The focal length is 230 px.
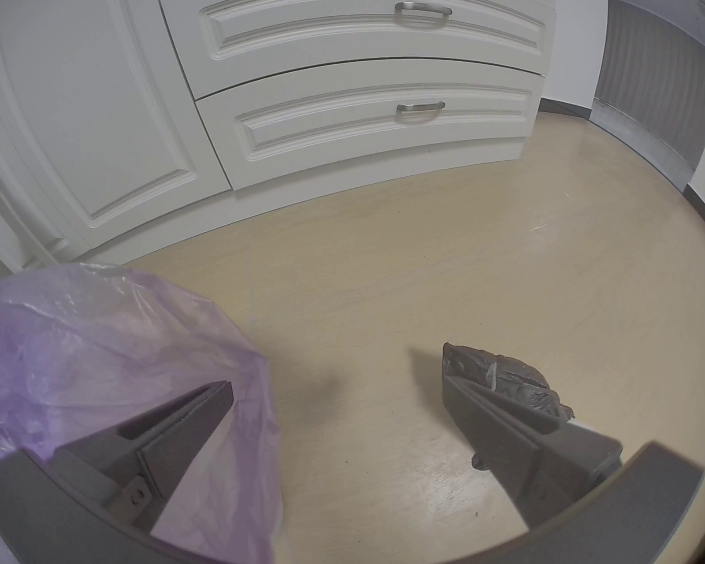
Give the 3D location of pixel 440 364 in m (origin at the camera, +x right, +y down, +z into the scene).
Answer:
(0.111, 0.103, 0.272)

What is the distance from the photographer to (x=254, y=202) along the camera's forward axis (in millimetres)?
445

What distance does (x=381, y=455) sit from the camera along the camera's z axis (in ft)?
0.71

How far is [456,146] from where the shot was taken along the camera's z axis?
0.48 metres

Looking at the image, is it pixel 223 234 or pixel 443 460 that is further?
pixel 223 234

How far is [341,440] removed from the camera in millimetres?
231

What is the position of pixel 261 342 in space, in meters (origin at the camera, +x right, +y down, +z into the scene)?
(-0.128, 0.087, 0.304)

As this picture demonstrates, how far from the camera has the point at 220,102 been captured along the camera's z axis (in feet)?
0.85

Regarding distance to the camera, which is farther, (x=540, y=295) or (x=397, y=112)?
(x=397, y=112)

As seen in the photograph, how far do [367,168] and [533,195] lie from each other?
0.42 metres

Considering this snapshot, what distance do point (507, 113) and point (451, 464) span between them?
0.71 metres

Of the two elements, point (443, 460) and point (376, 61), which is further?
point (376, 61)

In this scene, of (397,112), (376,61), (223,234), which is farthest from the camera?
(223,234)

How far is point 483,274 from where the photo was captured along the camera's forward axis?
1.129ft

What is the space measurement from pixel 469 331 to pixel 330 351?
0.19 meters

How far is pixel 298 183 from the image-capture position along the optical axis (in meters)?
0.44

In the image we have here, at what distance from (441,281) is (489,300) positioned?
0.253 feet

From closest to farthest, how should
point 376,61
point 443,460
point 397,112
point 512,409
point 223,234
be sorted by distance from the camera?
1. point 512,409
2. point 443,460
3. point 376,61
4. point 397,112
5. point 223,234

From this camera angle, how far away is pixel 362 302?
33.2 cm

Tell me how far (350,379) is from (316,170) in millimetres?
392

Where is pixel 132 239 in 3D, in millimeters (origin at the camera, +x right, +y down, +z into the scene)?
(-514, -93, 386)

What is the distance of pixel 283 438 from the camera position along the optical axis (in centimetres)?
23.2

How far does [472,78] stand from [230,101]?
1.535 ft
